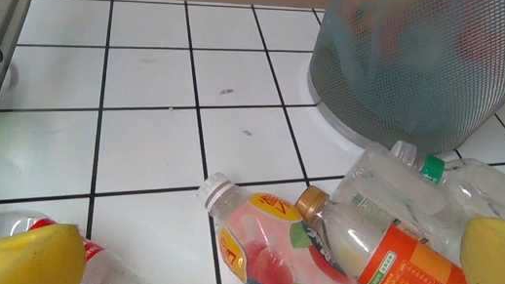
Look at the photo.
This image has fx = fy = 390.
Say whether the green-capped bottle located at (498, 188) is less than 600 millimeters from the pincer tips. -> Yes.
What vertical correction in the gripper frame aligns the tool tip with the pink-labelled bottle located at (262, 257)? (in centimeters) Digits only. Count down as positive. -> 15
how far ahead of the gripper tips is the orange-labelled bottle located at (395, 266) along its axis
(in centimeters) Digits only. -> 13
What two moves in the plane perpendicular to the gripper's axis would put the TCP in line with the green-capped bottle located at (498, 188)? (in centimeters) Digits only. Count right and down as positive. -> 22, 16
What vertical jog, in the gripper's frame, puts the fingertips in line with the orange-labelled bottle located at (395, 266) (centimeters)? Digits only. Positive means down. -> 16
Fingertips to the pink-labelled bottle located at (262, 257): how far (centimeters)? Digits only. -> 19
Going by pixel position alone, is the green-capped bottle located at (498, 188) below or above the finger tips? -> Above.
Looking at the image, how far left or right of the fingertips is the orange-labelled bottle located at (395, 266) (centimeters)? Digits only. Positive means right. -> 10
